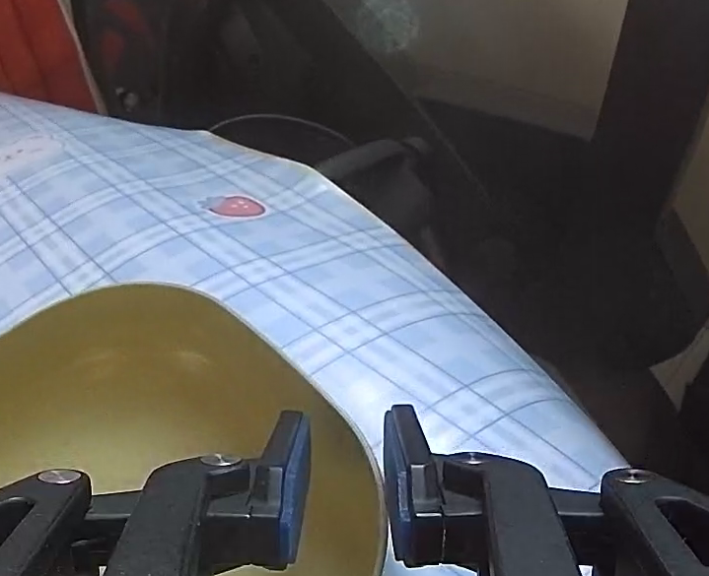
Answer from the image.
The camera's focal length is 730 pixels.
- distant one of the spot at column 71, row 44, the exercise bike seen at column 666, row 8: the spot at column 71, row 44
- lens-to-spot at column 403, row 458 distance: 10.8 centimetres
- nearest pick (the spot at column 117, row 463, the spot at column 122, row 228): the spot at column 117, row 463
